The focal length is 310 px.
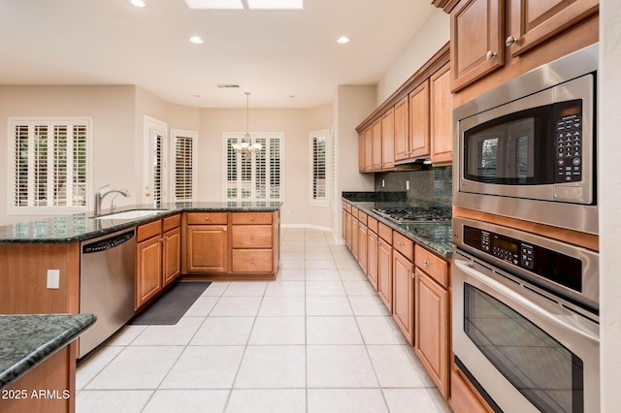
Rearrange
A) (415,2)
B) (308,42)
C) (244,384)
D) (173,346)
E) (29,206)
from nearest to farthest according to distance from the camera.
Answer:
(244,384) < (173,346) < (415,2) < (308,42) < (29,206)

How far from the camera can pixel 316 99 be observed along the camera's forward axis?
738cm

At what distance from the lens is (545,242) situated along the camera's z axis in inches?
36.3

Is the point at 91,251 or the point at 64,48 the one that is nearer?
the point at 91,251

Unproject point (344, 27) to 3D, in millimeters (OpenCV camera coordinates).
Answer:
(438, -2278, 3969)

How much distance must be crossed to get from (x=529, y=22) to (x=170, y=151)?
26.1ft

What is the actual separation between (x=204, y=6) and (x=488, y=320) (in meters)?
4.04

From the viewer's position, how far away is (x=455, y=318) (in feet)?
4.81

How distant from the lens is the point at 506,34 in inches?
45.8

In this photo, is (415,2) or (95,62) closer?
(415,2)

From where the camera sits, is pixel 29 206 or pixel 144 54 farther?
pixel 29 206

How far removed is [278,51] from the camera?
4703mm

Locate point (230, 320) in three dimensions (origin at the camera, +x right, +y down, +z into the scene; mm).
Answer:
(-723, 1030, 2818)

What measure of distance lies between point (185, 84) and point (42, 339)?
21.7 ft

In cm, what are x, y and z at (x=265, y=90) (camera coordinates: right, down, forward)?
(-97, -248, 668)

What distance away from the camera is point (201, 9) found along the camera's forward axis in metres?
3.56

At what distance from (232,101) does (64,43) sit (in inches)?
140

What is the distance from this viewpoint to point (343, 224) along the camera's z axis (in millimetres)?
6062

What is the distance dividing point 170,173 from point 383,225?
21.3 feet

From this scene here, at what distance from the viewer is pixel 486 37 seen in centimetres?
127

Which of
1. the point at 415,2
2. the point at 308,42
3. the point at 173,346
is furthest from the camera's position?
the point at 308,42

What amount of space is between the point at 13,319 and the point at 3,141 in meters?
7.85

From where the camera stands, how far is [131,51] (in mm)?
4688
